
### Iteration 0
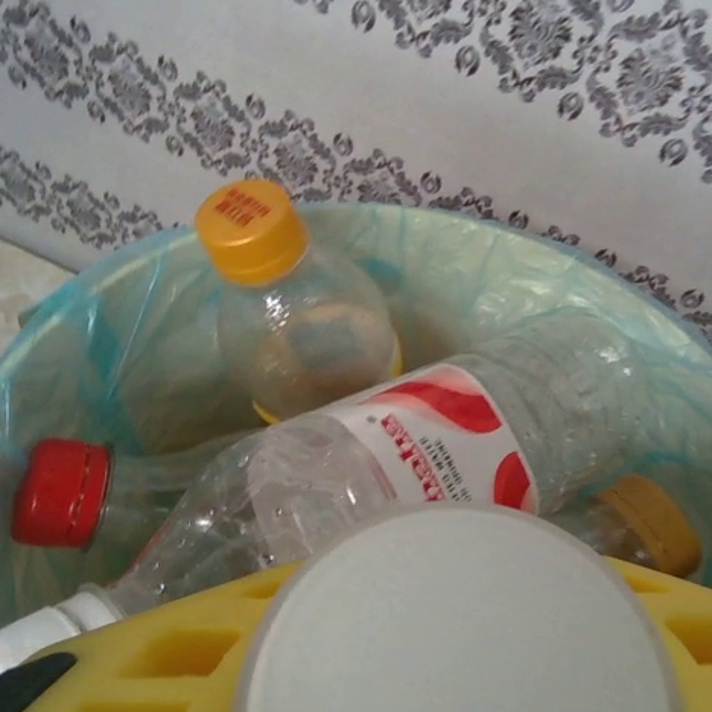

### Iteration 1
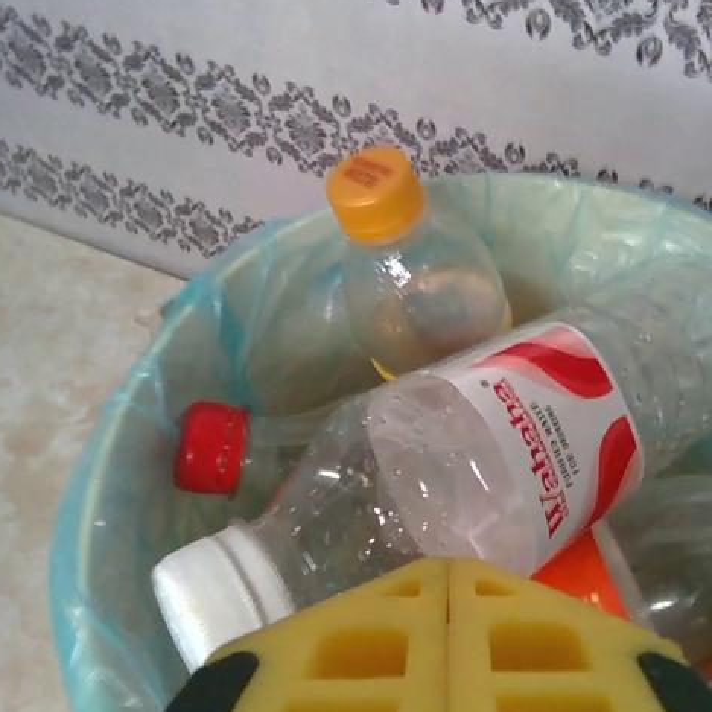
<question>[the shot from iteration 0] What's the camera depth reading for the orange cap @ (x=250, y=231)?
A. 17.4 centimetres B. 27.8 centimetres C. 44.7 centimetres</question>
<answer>A.</answer>
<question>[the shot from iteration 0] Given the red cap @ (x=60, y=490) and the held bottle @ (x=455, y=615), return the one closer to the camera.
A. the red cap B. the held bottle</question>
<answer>B.</answer>
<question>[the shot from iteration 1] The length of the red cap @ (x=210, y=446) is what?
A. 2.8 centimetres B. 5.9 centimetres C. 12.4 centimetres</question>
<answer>A.</answer>
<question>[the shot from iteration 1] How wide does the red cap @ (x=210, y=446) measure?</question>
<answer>1.9 centimetres</answer>
